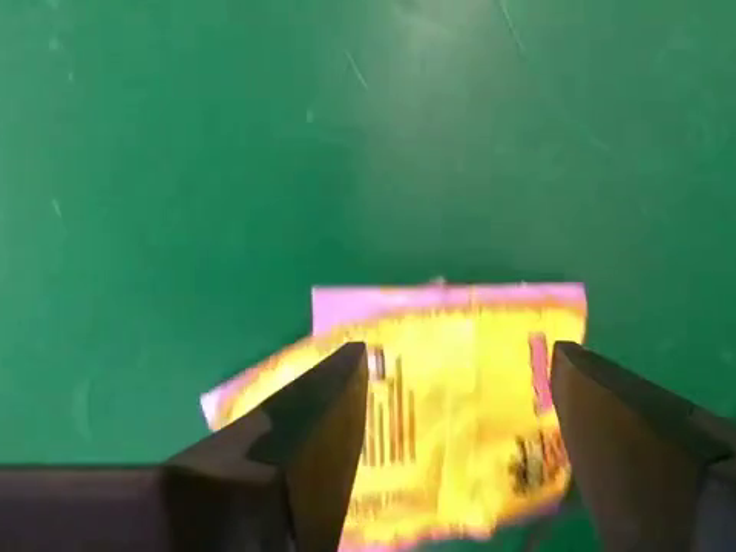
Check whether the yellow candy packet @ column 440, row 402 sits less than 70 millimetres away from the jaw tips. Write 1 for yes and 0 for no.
1

